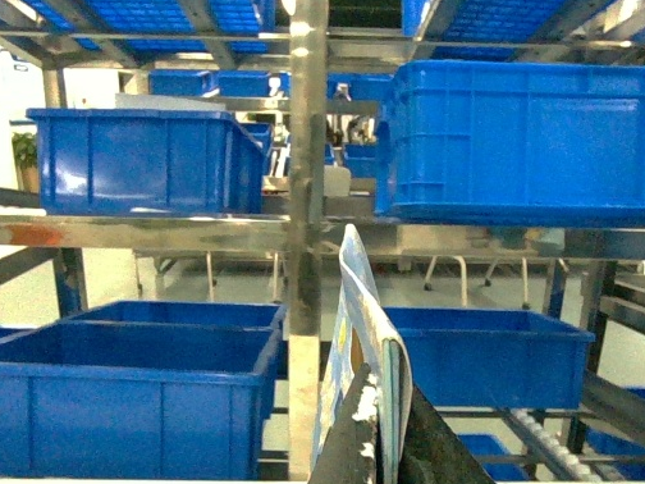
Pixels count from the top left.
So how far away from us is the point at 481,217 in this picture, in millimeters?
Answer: 612 millimeters
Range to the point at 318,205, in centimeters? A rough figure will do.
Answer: 60 centimeters
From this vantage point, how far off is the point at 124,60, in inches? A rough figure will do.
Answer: 47 inches
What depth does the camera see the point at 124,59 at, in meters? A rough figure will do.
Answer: 1.18 meters
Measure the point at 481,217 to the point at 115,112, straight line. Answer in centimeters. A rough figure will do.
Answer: 60 centimeters
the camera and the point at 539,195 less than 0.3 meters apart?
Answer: no
